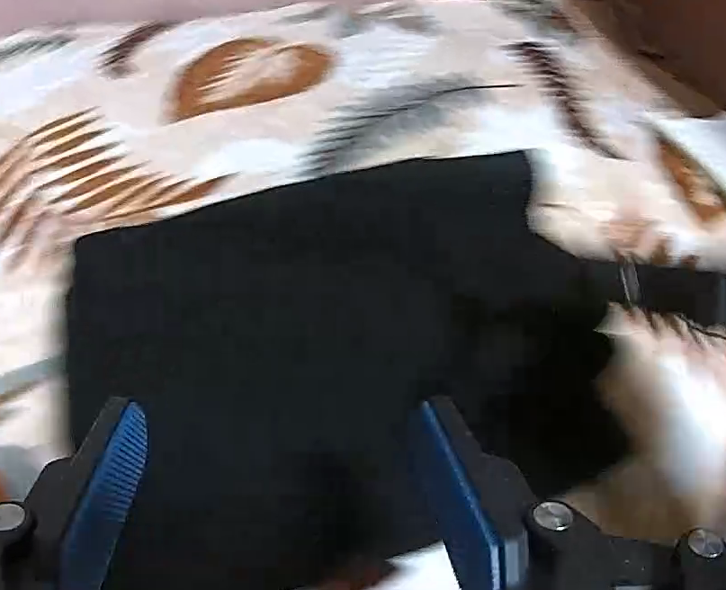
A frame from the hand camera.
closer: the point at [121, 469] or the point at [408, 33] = point at [121, 469]
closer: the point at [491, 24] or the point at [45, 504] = point at [45, 504]
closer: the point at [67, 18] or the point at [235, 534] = point at [235, 534]
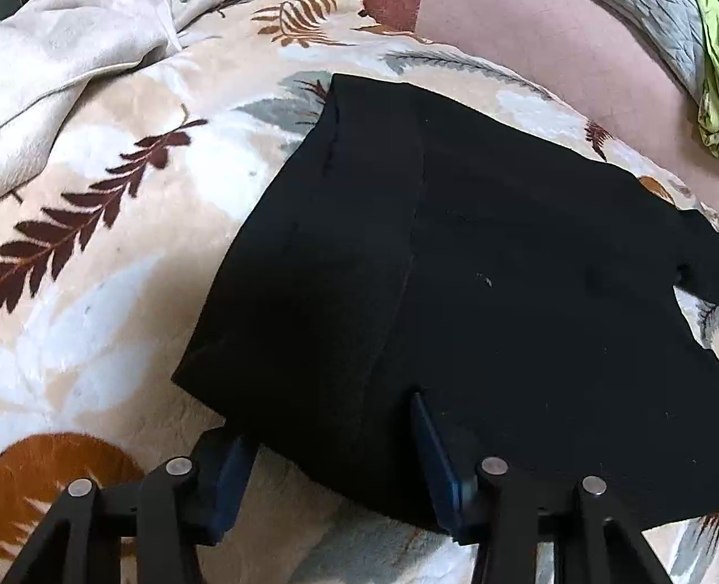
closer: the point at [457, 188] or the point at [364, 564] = point at [364, 564]
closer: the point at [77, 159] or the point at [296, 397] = point at [296, 397]
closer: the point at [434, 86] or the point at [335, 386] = point at [335, 386]
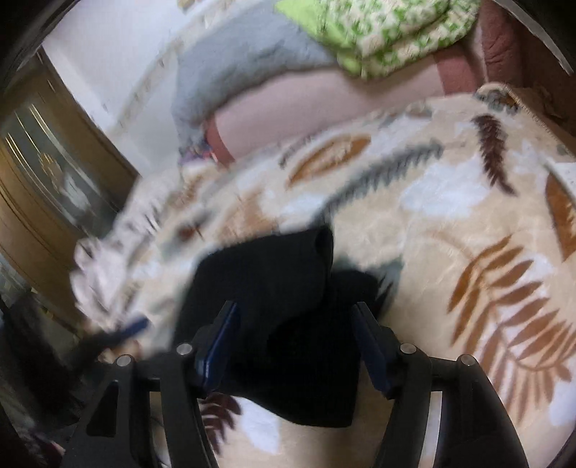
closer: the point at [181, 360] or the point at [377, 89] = point at [181, 360]
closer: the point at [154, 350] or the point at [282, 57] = point at [154, 350]
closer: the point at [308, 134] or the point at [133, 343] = point at [133, 343]
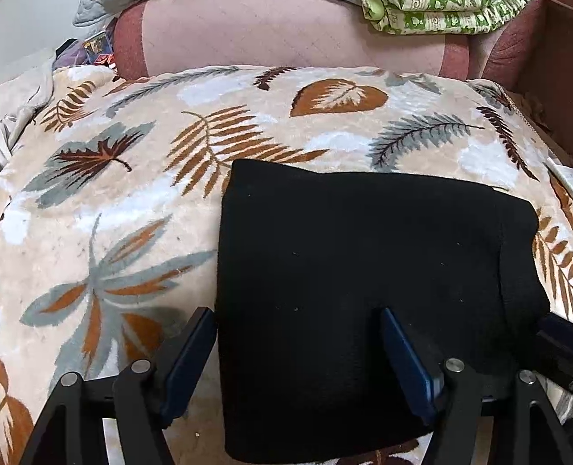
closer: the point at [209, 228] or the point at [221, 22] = point at [209, 228]
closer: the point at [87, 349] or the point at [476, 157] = point at [87, 349]
